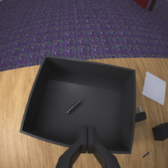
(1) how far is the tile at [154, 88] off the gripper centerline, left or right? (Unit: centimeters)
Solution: Roughly 21.8 cm right.
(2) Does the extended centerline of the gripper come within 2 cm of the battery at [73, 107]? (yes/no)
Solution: No.
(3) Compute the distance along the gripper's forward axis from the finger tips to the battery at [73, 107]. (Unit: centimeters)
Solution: Still 11.3 cm.
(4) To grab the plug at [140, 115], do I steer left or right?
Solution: Confirmed: right.
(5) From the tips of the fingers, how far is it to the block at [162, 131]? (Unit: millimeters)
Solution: Distance is 214 mm.
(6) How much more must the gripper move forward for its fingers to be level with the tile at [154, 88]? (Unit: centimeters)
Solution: Approximately 16.0 cm.
